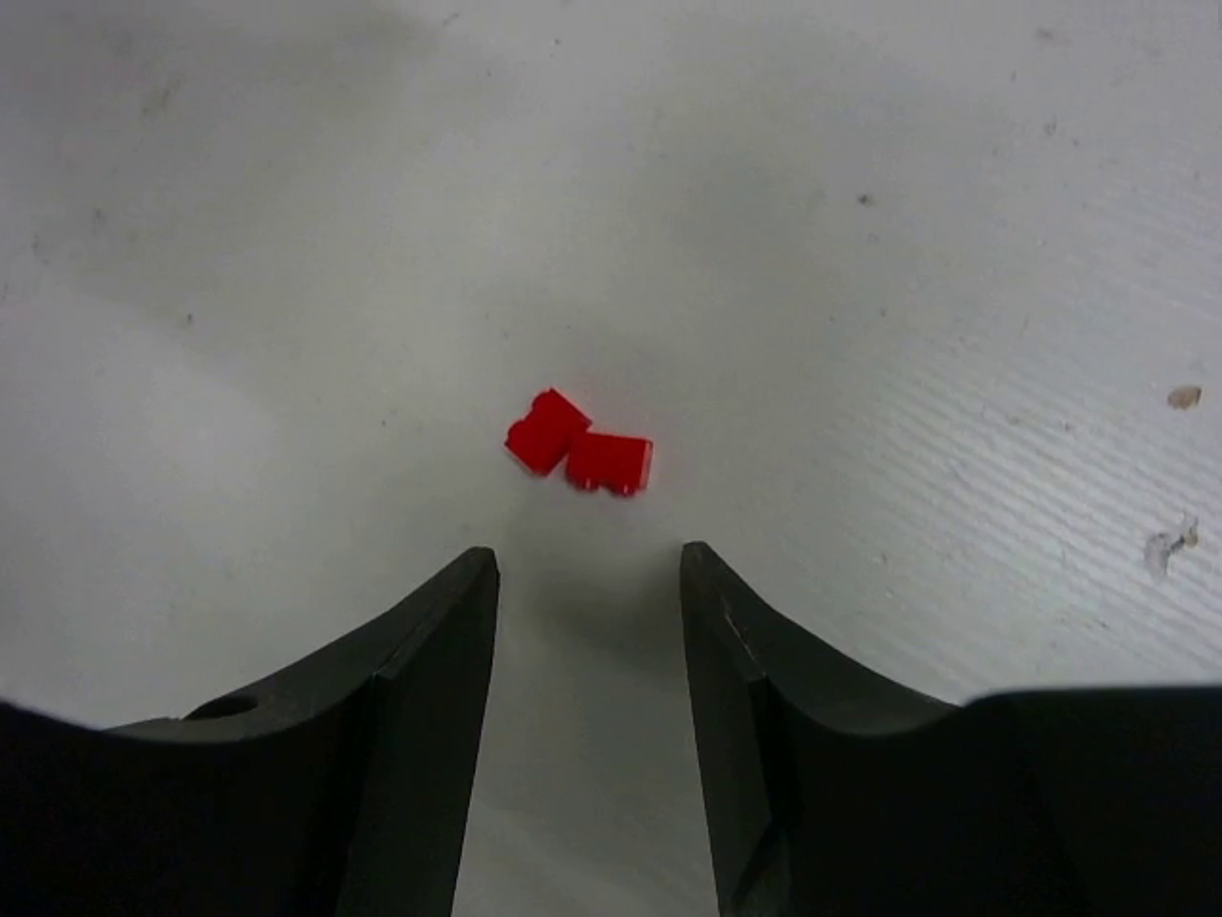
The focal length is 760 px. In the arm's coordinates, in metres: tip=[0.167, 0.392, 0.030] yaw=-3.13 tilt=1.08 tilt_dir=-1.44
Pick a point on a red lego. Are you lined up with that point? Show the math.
Red lego: pixel (541, 438)
Spot straight below the gripper: (598, 564)
Offset right in the image ~ -0.012 m
Offset up in the image ~ 0.026 m
Image right, in the arm's axes = (cos(yaw), sin(yaw)) = (cos(-3.13), sin(-3.13)) = (-1.000, -0.012)
Image up, in the arm's axes = (-sin(yaw), cos(yaw)) = (0.012, -1.000)
Move = offset right * image right + offset up * image up = -0.012 * (-1.000, -0.012) + 0.026 * (0.012, -1.000) = (0.012, -0.026) m
Target = tip + move = (0.167, 0.392) + (0.012, -0.026) = (0.179, 0.366) m
Distance to move = sqrt(0.012**2 + (-0.026)**2) = 0.029 m
Lined up (within 0.02 m)? 0.029 >= 0.02, so no
